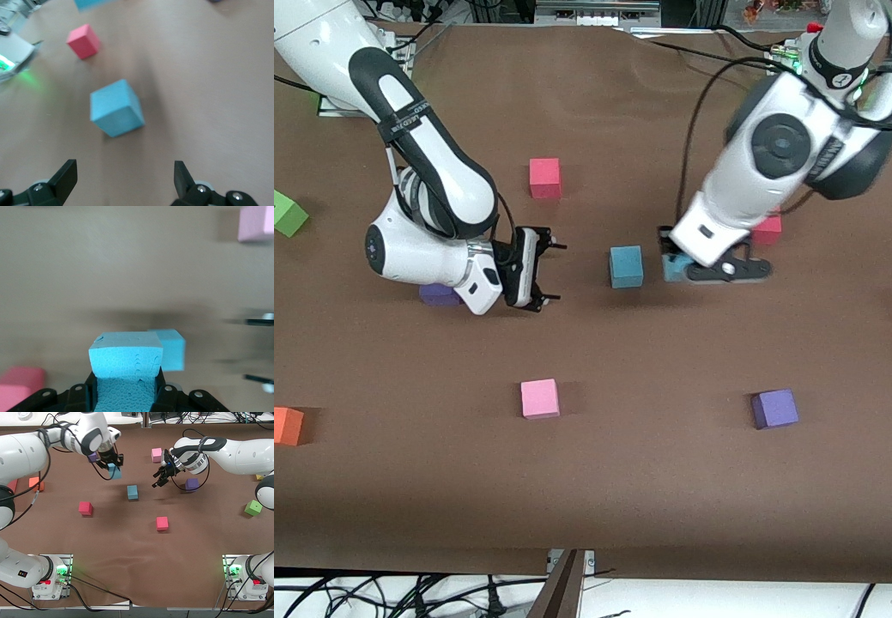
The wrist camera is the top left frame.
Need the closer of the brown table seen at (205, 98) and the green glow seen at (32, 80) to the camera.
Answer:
brown table
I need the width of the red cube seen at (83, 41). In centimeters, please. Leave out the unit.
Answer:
8.0
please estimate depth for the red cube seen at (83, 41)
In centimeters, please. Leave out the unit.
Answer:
44.7
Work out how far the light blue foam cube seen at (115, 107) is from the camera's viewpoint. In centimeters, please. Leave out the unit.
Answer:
24.0
